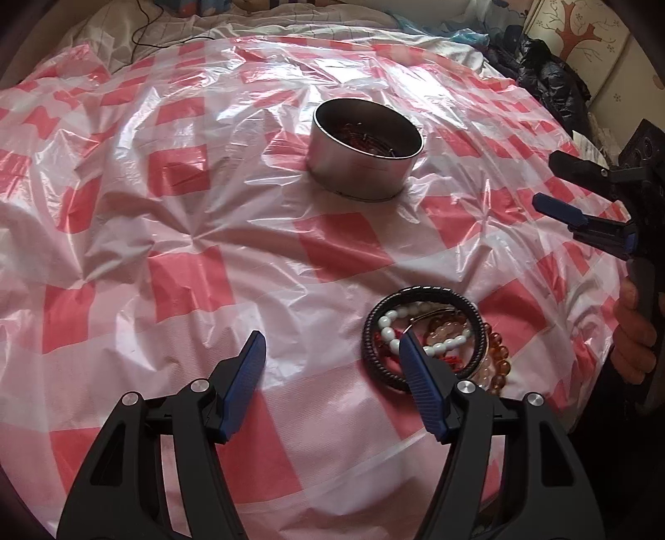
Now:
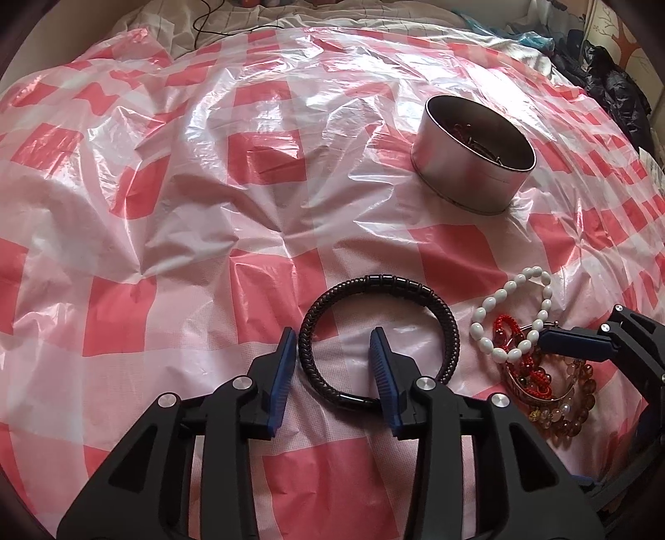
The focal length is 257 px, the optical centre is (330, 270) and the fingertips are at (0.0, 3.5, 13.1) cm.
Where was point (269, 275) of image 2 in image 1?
[180, 269]
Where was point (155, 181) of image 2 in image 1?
[90, 199]
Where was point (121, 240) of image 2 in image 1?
[66, 252]
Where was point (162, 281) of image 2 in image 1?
[99, 283]
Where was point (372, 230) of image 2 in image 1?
[261, 226]
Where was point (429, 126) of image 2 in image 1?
[316, 129]
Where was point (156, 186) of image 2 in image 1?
[91, 203]
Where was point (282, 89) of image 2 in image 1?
[198, 105]
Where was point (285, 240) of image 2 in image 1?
[193, 240]
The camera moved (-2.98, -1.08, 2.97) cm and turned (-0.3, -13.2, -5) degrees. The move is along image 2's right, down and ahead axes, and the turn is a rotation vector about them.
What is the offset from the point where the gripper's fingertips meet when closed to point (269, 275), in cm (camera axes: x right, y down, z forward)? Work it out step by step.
Match in image 1: (180, 269)
Lens distortion: too large to triangulate
Estimated depth ≈ 13.5 cm
Right of the camera = (x − centre x) × depth / focal length = (269 − 330) × 13.5 / 257 = -3.2 cm
Down from the camera = (y − centre y) × depth / focal length = (275 − 270) × 13.5 / 257 = 0.3 cm
Offset = (right, down, depth) − fingertips = (-3.2, 0.3, 13.5) − (0.0, 3.5, 13.1) = (-3.2, -3.2, 0.4) cm
Between the fingers? no
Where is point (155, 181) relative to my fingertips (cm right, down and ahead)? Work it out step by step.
Match in image 1: (90, 199)
Lens distortion: too large to triangulate
Estimated depth ≈ 15.8 cm
Right of the camera ≈ -13.7 cm
Down from the camera ≈ -7.0 cm
Offset = (right, down, depth) − fingertips = (-13.7, -7.0, 15.8) − (0.0, 3.5, 13.1) = (-13.7, -10.5, 2.7) cm
Between the fingers? no
